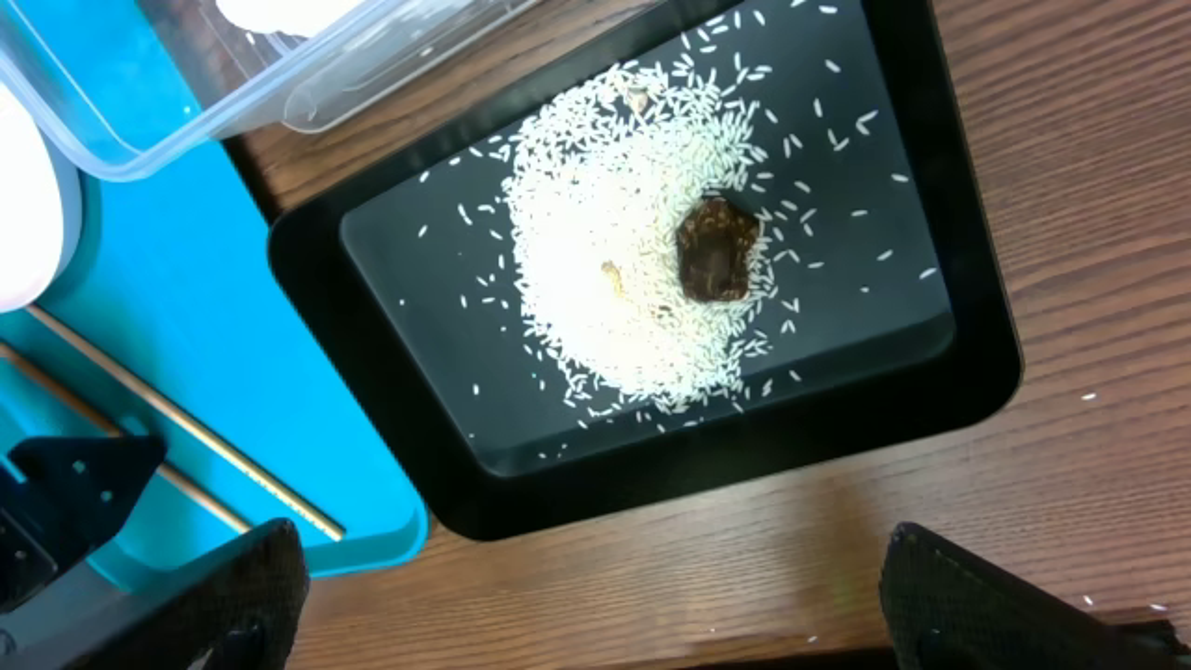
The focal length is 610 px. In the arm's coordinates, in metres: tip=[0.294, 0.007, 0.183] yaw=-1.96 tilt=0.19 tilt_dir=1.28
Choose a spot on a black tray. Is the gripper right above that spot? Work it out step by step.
Black tray: pixel (903, 360)
Spot straight below the gripper: (673, 231)
Gap right in the image ~ 0.104 m
Gap up in the image ~ -0.054 m
Image right, in the arm's axes = (cos(yaw), sin(yaw)) = (cos(-1.96), sin(-1.96)) = (-0.379, -0.925)
Image up, in the arm's axes = (-sin(yaw), cos(yaw)) = (0.925, -0.379)
Move = gap right * image right + gap up * image up = 0.104 * (-0.379, -0.925) + (-0.054) * (0.925, -0.379) = (-0.089, -0.076) m
Goal = tip + move = (0.294, 0.007) + (-0.089, -0.076) = (0.205, -0.069) m
Distance to move = sqrt((-0.089)**2 + (-0.076)**2) = 0.117 m
Lined up (within 0.02 m)? 0.117 >= 0.02, so no
